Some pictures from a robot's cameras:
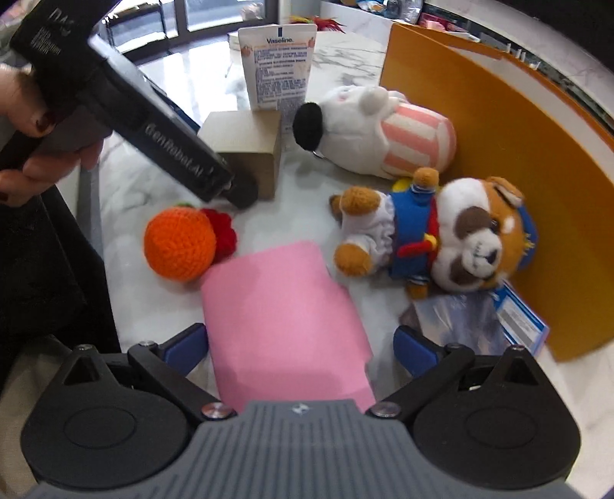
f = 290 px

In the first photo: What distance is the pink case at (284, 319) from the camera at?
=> 13.6cm
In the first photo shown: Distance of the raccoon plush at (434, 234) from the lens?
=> 14.0cm
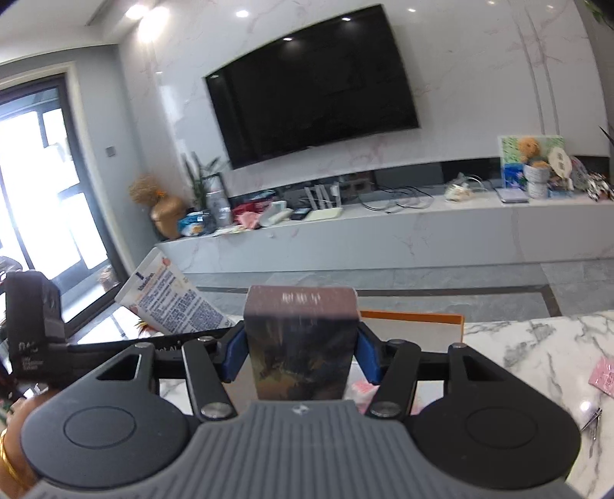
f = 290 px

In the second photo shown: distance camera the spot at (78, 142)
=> 183.4cm
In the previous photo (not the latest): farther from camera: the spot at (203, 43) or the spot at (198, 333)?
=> the spot at (203, 43)
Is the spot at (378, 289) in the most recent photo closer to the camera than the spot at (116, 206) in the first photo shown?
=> nope
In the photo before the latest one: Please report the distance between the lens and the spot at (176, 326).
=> 15.3cm
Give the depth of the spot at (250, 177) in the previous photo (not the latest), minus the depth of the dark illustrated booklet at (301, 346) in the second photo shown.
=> 6.6cm
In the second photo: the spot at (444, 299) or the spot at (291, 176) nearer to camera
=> the spot at (444, 299)
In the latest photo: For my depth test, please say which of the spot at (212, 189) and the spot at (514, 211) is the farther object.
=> the spot at (212, 189)
